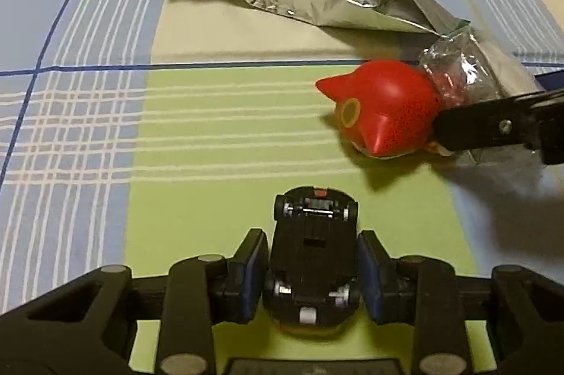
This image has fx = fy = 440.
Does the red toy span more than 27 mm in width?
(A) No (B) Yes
(B)
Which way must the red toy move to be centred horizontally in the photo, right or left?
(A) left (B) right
(A)
